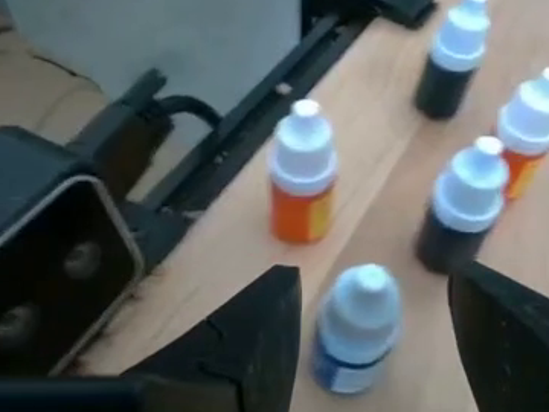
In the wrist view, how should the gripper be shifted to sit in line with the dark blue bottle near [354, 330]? Left: 0.5 cm; down: 0.7 cm.
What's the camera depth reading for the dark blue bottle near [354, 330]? 10.2 cm.
